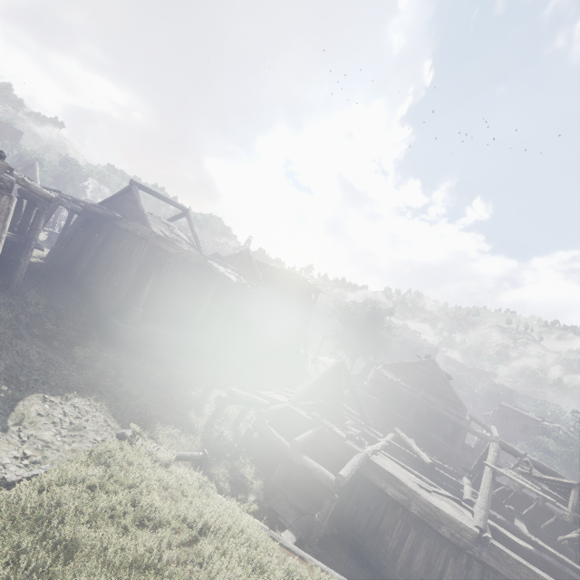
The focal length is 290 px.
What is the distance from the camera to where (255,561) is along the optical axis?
5.15 metres

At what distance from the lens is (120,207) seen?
869 inches

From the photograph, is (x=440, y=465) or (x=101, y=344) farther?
(x=440, y=465)

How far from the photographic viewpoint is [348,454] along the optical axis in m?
13.2

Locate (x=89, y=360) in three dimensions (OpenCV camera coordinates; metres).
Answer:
(-10.15, 3.55, 14.66)

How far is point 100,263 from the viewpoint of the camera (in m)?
20.7

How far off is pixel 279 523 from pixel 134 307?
13927mm

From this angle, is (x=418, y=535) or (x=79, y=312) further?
(x=79, y=312)

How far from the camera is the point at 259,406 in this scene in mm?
14016

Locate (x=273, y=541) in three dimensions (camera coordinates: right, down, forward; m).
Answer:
(-0.37, 5.59, 6.44)

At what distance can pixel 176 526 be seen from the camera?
514cm

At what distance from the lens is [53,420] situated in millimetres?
10391

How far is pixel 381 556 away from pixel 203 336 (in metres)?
17.2

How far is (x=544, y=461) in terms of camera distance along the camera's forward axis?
26.3m

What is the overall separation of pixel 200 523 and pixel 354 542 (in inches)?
393

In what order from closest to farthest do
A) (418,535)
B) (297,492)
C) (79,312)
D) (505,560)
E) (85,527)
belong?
(85,527)
(505,560)
(418,535)
(297,492)
(79,312)

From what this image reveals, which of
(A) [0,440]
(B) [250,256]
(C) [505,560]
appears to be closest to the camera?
(A) [0,440]

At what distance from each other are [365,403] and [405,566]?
20166 mm

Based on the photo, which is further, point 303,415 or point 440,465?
point 440,465

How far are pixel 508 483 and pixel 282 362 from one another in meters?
22.5

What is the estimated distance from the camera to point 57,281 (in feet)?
66.3

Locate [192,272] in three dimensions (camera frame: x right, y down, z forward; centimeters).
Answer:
(-772, -140, 2298)

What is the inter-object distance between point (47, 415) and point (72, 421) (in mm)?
840
